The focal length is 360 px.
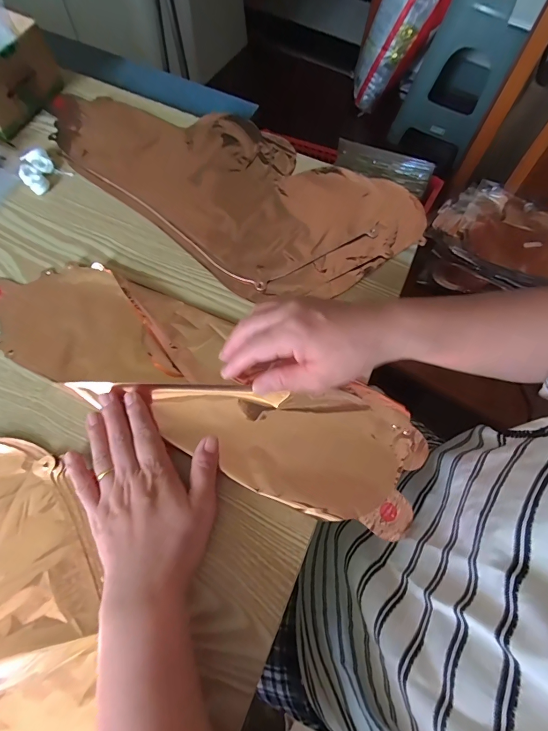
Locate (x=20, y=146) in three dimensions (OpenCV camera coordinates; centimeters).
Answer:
(-32.5, -28.1, 45.6)

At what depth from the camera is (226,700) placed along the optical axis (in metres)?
0.253

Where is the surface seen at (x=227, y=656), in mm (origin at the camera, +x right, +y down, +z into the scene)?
(-34, 217, 265)

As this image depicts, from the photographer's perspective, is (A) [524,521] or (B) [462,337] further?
(B) [462,337]

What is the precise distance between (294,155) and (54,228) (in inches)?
12.22

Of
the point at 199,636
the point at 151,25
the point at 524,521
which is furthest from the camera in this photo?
the point at 151,25

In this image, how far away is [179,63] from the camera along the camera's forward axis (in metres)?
1.052

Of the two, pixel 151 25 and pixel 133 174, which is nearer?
pixel 133 174

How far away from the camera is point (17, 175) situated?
42.7 cm

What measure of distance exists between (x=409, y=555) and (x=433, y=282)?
0.626 metres

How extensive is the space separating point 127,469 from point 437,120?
2.131 m

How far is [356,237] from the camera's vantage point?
1.380 feet

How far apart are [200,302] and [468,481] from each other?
0.300 metres

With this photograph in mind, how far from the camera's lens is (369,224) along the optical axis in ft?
1.405

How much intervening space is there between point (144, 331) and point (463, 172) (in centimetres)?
137.5

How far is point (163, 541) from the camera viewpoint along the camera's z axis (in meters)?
0.245

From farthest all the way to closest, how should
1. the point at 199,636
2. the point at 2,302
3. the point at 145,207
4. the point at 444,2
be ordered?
1. the point at 444,2
2. the point at 145,207
3. the point at 2,302
4. the point at 199,636

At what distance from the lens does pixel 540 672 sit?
16.4 cm

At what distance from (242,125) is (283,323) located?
1.229 feet

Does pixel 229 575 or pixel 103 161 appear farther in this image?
pixel 103 161

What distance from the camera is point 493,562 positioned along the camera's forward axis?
0.704 ft

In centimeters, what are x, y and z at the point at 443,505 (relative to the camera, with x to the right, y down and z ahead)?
(14.5, 12.0, 30.5)

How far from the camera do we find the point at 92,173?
44.4cm
